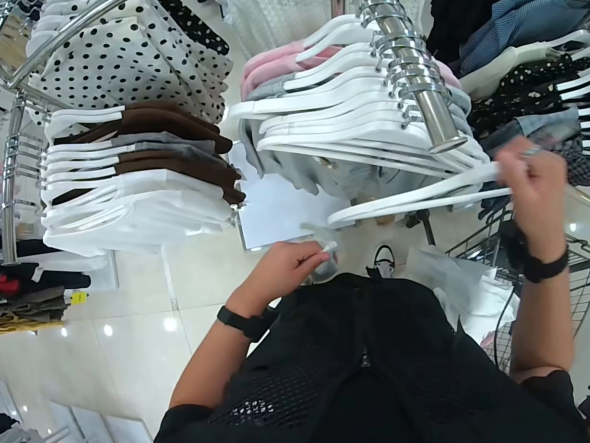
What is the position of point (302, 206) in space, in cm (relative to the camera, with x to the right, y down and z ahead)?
(3.5, -6.3, 129.1)

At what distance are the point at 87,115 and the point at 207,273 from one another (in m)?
1.290

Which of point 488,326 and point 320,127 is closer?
point 320,127

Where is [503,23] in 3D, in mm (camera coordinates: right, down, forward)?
(410, -386, 368)

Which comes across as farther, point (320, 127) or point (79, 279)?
point (79, 279)

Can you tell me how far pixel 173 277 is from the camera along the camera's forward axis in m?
1.538

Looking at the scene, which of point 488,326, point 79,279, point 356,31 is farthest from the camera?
point 79,279

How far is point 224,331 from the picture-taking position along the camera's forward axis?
418 millimetres

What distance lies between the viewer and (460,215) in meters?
1.441

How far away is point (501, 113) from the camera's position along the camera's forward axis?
460 millimetres

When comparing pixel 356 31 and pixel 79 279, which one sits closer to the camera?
pixel 356 31

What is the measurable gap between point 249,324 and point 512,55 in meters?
0.699

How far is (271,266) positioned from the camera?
0.434 metres

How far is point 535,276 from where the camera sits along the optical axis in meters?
0.263

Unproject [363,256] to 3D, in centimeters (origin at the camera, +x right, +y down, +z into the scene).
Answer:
(33.6, 17.0, 140.9)

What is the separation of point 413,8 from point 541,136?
0.339 meters

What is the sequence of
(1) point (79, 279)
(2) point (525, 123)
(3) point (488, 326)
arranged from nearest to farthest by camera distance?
(2) point (525, 123)
(3) point (488, 326)
(1) point (79, 279)

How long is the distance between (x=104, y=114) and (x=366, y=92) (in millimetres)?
459

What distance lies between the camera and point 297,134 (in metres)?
0.403

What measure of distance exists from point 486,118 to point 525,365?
0.490 m

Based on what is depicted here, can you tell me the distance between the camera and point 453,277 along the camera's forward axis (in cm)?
63.4

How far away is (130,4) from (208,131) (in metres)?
0.342

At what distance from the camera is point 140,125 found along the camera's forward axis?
0.495m
